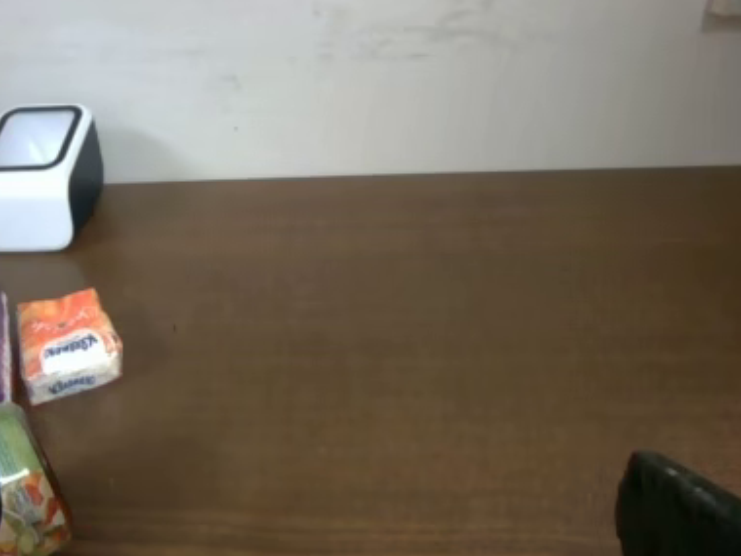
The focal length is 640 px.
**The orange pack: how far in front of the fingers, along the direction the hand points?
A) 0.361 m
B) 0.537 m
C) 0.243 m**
C)

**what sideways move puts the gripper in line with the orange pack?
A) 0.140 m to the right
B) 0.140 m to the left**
B)

